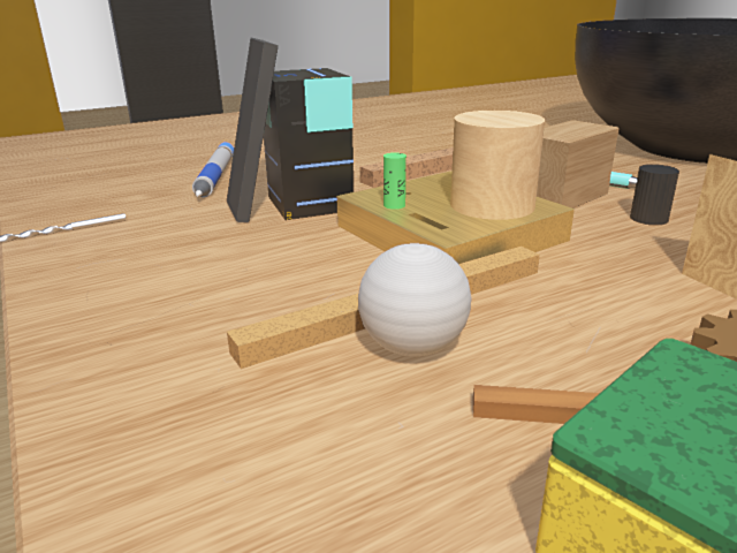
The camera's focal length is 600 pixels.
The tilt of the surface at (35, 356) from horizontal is 0°.
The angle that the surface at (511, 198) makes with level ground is 90°.
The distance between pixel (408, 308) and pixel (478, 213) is 124 millimetres.
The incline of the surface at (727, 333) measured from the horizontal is 0°.
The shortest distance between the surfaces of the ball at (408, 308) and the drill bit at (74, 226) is 203 millimetres.
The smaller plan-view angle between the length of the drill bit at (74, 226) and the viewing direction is 60°.
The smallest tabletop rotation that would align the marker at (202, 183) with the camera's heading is 3°.
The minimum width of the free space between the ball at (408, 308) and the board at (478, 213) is 38 millimetres.
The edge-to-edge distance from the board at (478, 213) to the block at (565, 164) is 26 millimetres.
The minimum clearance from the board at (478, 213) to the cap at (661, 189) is 56 millimetres.
